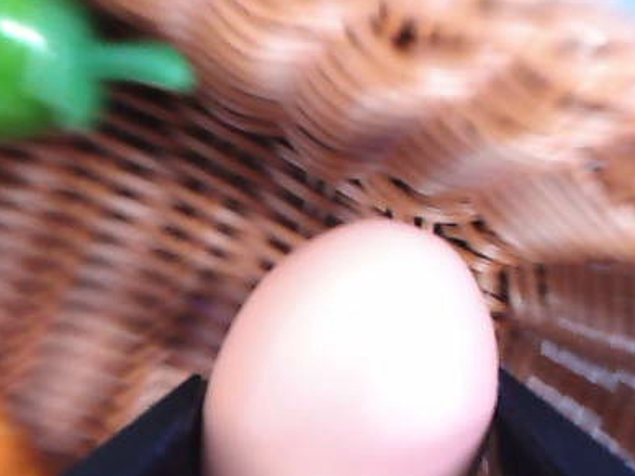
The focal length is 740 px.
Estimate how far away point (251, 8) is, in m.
0.111
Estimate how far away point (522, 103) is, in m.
0.111
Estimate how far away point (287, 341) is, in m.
0.104
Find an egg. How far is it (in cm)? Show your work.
Position in the image: (352, 396)
Opposite edges: (215, 367), (476, 458)
Size in pixels = √((476 - 215)² + (458 - 367)²) = 276 px
True size ≈ 4.0 cm
Depth = focal length · true size / size in pixels = 740 · 4.0 / 276 = 10.7 cm
